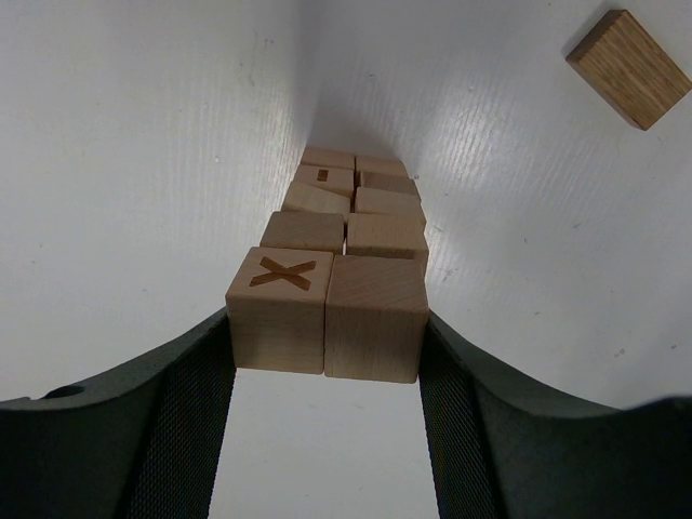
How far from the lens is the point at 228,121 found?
9.68 inches

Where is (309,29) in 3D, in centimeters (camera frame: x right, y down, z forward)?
(-1.8, -12.2, 22.1)

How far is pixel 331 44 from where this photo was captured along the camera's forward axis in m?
0.225

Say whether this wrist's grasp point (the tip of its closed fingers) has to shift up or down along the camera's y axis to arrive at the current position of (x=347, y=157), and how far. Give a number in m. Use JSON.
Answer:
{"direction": "up", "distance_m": 0.078}

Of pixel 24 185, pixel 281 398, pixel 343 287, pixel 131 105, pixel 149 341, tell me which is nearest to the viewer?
pixel 343 287

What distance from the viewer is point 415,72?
0.231m

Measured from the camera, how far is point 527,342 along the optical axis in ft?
1.069

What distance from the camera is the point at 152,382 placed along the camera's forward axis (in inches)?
3.19

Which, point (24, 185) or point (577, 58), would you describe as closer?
point (577, 58)

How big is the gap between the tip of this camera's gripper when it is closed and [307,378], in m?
0.216

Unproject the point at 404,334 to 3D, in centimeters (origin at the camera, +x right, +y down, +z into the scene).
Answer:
(1.8, 2.2, 12.8)

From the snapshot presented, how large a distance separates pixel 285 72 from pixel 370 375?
6.88 inches

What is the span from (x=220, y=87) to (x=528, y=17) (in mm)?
168

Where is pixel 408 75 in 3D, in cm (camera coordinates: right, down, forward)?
(3.5, -10.3, 23.2)

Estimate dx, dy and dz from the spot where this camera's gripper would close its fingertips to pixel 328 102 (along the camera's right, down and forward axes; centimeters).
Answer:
(-0.3, -10.9, 9.0)

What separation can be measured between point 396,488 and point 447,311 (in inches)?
8.78

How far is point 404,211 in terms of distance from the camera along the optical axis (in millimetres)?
182

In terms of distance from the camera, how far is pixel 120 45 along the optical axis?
0.742 ft

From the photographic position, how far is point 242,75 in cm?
23.3

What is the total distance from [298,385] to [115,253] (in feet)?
0.571

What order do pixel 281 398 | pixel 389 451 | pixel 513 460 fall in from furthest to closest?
pixel 389 451 → pixel 281 398 → pixel 513 460

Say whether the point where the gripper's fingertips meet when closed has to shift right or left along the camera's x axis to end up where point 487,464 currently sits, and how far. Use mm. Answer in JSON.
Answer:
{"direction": "right", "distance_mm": 30}

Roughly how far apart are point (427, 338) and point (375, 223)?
56mm

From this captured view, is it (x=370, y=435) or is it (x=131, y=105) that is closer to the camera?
(x=131, y=105)

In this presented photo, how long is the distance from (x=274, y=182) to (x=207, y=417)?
179mm

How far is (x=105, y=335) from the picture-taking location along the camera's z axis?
0.330m

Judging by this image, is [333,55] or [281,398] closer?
[333,55]
